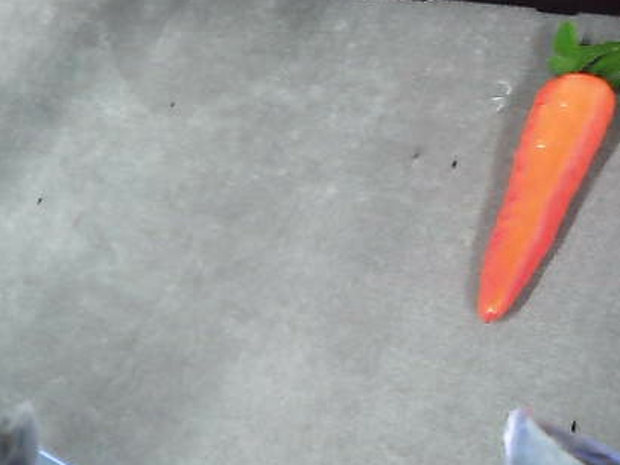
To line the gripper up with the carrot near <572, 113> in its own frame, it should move 15.2 centimetres right and 3.3 centimetres up.
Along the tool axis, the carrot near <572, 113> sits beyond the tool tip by 24.8 centimetres.
